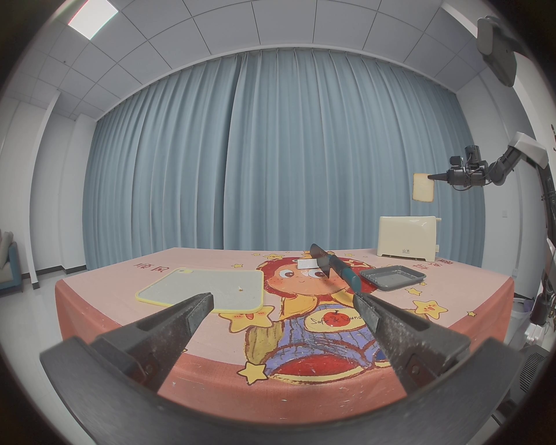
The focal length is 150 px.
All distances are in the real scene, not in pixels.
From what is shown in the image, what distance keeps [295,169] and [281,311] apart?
1.077m

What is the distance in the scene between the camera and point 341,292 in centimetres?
27.5

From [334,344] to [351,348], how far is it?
2.1 centimetres

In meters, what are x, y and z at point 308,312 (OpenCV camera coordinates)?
(0.050, 0.146, 0.218)

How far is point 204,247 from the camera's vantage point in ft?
3.897

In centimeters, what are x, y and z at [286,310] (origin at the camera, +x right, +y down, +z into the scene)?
(1.4, 14.5, 22.5)

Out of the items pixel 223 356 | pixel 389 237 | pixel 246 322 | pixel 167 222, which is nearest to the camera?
pixel 223 356

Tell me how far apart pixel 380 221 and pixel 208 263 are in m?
0.653

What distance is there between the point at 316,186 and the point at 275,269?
33.84 inches

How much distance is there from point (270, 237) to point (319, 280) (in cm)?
84.5

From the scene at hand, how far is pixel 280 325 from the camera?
18.7cm

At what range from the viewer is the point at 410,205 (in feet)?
3.457

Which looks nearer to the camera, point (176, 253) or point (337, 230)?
point (176, 253)

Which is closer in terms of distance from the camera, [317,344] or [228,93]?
[317,344]

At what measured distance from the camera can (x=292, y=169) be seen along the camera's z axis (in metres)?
1.139

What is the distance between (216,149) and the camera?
1158mm

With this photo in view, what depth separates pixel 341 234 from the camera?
1.125 meters

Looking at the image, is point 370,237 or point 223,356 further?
point 370,237

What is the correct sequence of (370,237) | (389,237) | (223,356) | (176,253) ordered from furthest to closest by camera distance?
(370,237) > (176,253) > (389,237) > (223,356)

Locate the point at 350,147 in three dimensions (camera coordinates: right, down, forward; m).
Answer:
(0.589, -0.600, 1.079)

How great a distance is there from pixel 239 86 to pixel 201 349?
1.816m

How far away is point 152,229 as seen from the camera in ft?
4.107

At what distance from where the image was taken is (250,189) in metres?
1.144
